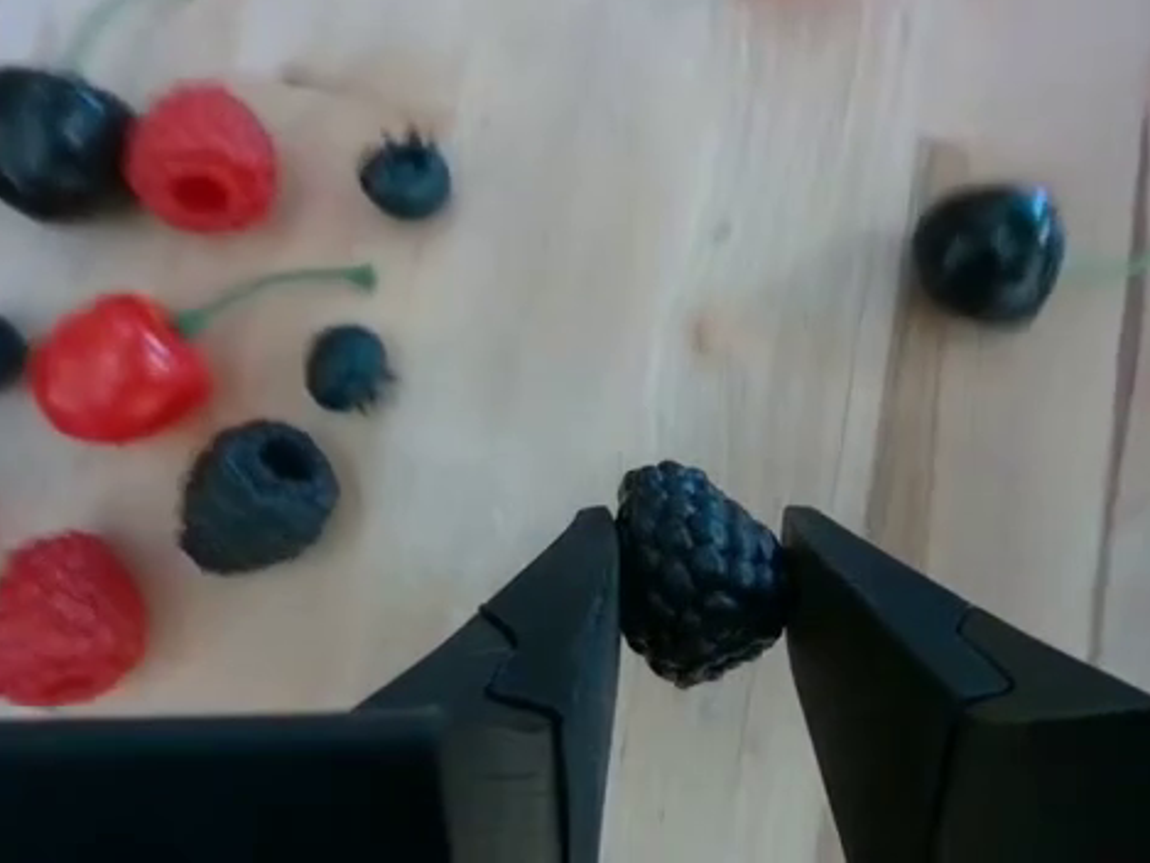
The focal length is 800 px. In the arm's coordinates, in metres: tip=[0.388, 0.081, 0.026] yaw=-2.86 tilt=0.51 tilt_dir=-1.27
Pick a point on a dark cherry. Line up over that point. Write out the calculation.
Dark cherry: at (991, 234)
Where the gripper would land: (717, 554)
Error right in the image ~ 0.046 m
Error up in the image ~ 0.052 m
Image right, in the arm's axes = (cos(yaw), sin(yaw)) = (cos(-2.86), sin(-2.86)) = (-0.961, -0.278)
Image up, in the arm's axes = (-sin(yaw), cos(yaw)) = (0.278, -0.961)
Move = error right * image right + error up * image up = 0.046 * (-0.961, -0.278) + 0.052 * (0.278, -0.961) = (-0.030, -0.063) m
New position = tip + move = (0.388, 0.081) + (-0.030, -0.063) = (0.358, 0.018) m
Length of the move = sqrt((-0.030)**2 + (-0.063)**2) = 0.070 m
Lined up to begin with (within 0.02 m)? 0.070 >= 0.02, so no
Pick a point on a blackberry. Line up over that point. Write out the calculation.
Blackberry: at (707, 584)
Where the gripper would land: (717, 554)
Error right in the image ~ -0.003 m
Error up in the image ~ -0.003 m
Image right, in the arm's axes = (cos(yaw), sin(yaw)) = (cos(-2.86), sin(-2.86)) = (-0.961, -0.278)
Image up, in the arm's axes = (-sin(yaw), cos(yaw)) = (0.278, -0.961)
Move = error right * image right + error up * image up = -0.003 * (-0.961, -0.278) + (-0.003) * (0.278, -0.961) = (0.002, 0.004) m
New position = tip + move = (0.388, 0.081) + (0.002, 0.004) = (0.390, 0.085) m
Length of the move = sqrt(0.002**2 + 0.004**2) = 0.004 m
Lined up to begin with (within 0.02 m)? 0.004 < 0.02, so yes
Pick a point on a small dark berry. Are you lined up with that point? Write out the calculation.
Small dark berry: at (261, 494)
Where the gripper would land: (717, 554)
Error right in the image ~ -0.068 m
Error up in the image ~ 0.008 m
Image right, in the arm's axes = (cos(yaw), sin(yaw)) = (cos(-2.86), sin(-2.86)) = (-0.961, -0.278)
Image up, in the arm's axes = (-sin(yaw), cos(yaw)) = (0.278, -0.961)
Move = error right * image right + error up * image up = -0.068 * (-0.961, -0.278) + 0.008 * (0.278, -0.961) = (0.068, 0.011) m
New position = tip + move = (0.388, 0.081) + (0.068, 0.011) = (0.456, 0.092) m
Length of the move = sqrt(0.068**2 + 0.011**2) = 0.069 m
Lined up (within 0.02 m)? 0.069 >= 0.02, so no
